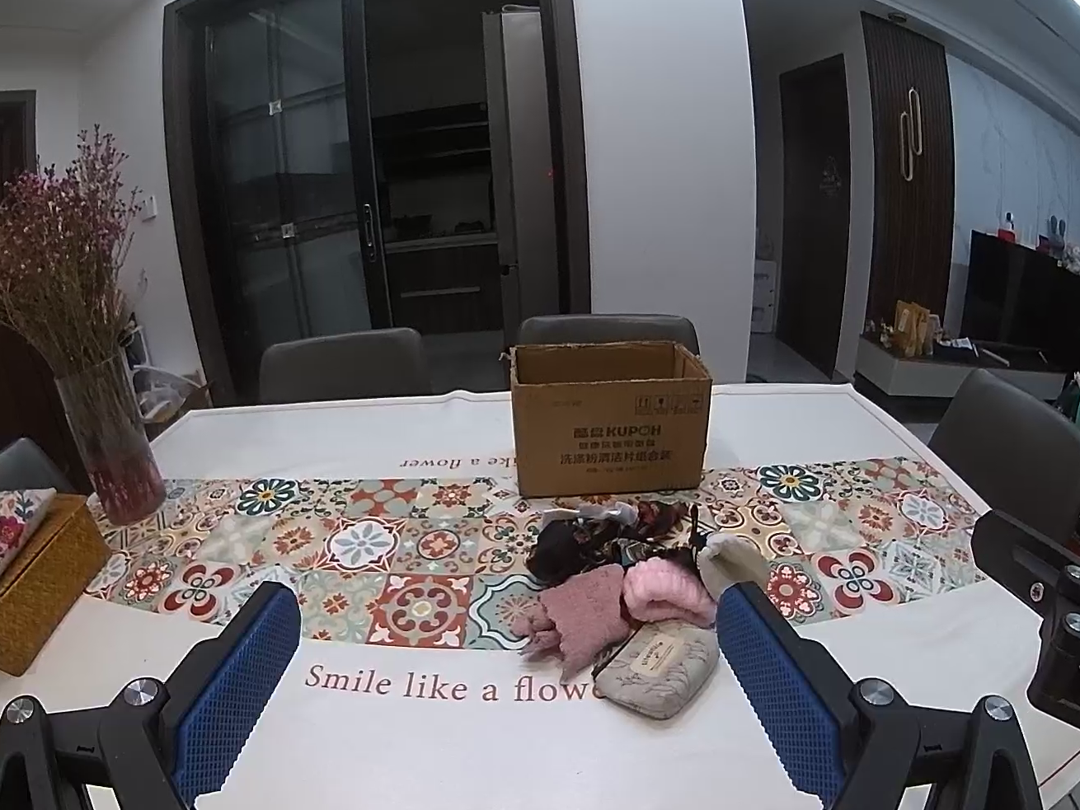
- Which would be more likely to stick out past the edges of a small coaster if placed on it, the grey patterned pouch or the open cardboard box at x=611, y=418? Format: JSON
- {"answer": "the open cardboard box"}
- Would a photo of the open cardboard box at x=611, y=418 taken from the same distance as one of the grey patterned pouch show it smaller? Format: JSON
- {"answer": "no"}
